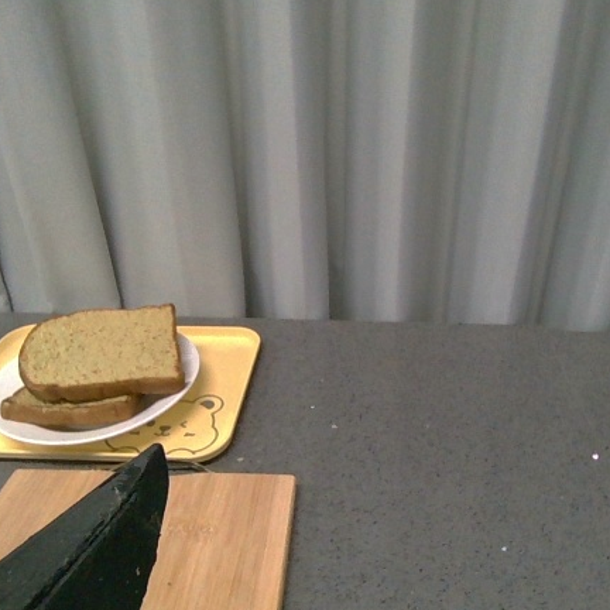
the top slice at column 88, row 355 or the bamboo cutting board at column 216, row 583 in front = the bamboo cutting board
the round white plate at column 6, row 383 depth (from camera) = 0.560 metres
